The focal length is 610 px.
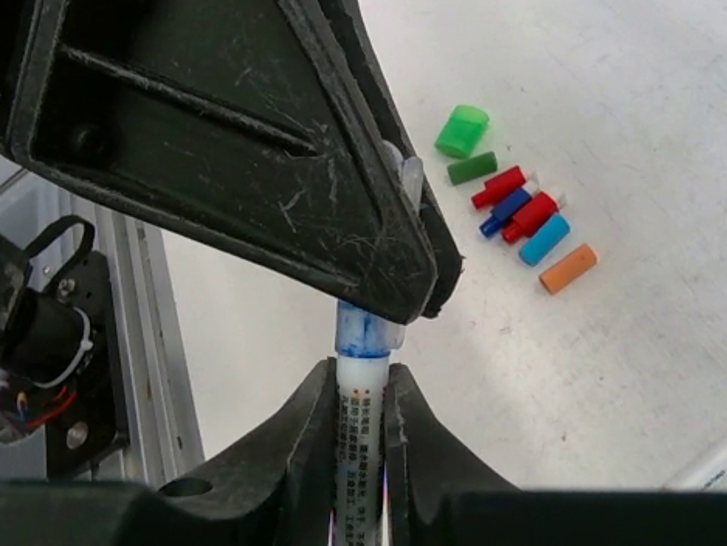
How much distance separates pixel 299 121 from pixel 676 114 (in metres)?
0.303

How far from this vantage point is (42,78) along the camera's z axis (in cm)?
11.1

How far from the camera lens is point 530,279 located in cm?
33.5

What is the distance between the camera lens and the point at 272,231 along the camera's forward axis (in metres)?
0.117

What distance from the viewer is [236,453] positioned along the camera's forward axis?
0.090 meters

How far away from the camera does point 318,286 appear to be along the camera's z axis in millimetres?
115

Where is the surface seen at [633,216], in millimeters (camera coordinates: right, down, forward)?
(146, -31, 324)

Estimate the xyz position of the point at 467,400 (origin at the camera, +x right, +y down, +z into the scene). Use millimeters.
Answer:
(55, 68, 318)

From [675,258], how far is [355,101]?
0.818ft

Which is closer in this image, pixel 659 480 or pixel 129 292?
pixel 659 480

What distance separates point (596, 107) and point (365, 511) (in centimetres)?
32.1

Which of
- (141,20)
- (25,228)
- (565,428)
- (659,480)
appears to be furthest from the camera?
(25,228)

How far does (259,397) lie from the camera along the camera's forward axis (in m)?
0.388

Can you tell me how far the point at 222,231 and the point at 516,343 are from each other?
0.236m

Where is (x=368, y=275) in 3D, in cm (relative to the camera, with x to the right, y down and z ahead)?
(0.1, 0.1, 11.3)

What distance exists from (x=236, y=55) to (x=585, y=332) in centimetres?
24.5

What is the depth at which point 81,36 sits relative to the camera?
0.113 m

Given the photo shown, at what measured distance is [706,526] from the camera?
0.032 m

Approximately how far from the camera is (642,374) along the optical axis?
11.10 inches

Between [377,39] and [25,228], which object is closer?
[377,39]

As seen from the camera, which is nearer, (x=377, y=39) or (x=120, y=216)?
(x=377, y=39)

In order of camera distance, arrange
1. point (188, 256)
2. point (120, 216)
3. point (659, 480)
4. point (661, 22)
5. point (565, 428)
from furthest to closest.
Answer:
point (120, 216)
point (188, 256)
point (661, 22)
point (565, 428)
point (659, 480)

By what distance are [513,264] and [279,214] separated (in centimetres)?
25.0
